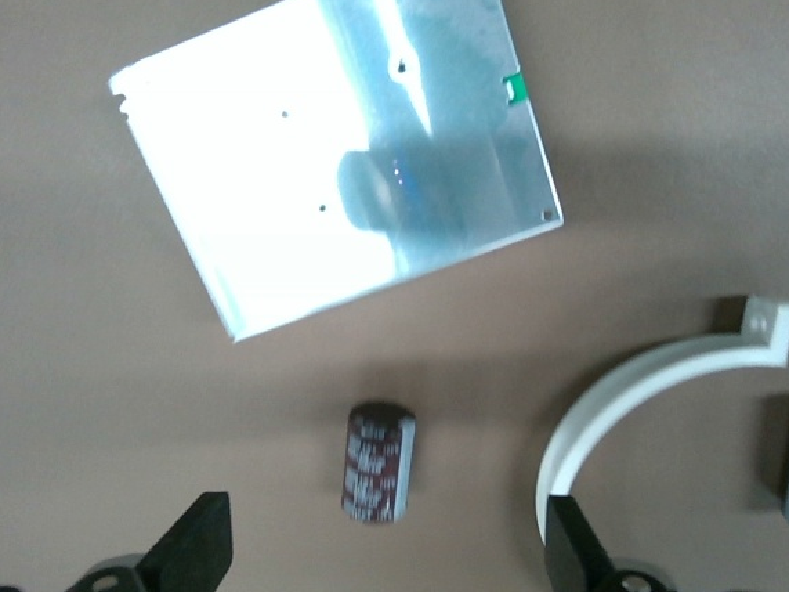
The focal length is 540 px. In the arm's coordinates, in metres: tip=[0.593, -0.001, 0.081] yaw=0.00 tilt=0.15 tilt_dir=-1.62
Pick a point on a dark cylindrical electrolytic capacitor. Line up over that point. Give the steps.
Dark cylindrical electrolytic capacitor: at (382, 426)
Where the gripper would land: (398, 432)
Gap right in the picture ≈ -0.007 m
Gap up in the picture ≈ 0.002 m
Picture right, in the arm's axes = (cos(yaw), sin(yaw)) = (cos(0.00), sin(0.00)) = (1.000, 0.000)
Picture up, in the arm's axes = (-sin(yaw), cos(yaw)) = (0.000, 1.000)
Move = gap right * picture right + gap up * picture up = -0.007 * (1.000, 0.000) + 0.002 * (0.000, 1.000) = (-0.007, 0.002) m
Goal = tip + move = (0.593, -0.001) + (-0.007, 0.002) = (0.586, 0.001) m
Length of the move = sqrt((-0.007)^2 + 0.002^2) = 0.007 m
Lined up before moving (within 0.02 m)? 0.007 < 0.02, so yes
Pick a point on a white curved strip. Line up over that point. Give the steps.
White curved strip: at (763, 343)
Where the gripper would land: (398, 432)
Gap right in the picture ≈ 0.150 m
Gap up in the picture ≈ 0.036 m
Picture right, in the arm's axes = (cos(yaw), sin(yaw)) = (cos(0.00), sin(0.00)) = (1.000, 0.000)
Picture up, in the arm's axes = (-sin(yaw), cos(yaw)) = (0.000, 1.000)
Move = gap right * picture right + gap up * picture up = 0.150 * (1.000, 0.000) + 0.036 * (0.000, 1.000) = (0.150, 0.036) m
Goal = tip + move = (0.593, -0.001) + (0.150, 0.036) = (0.743, 0.035) m
Length of the move = sqrt(0.150^2 + 0.036^2) = 0.154 m
Lined up before moving (within 0.02 m)? 0.154 >= 0.02, so no
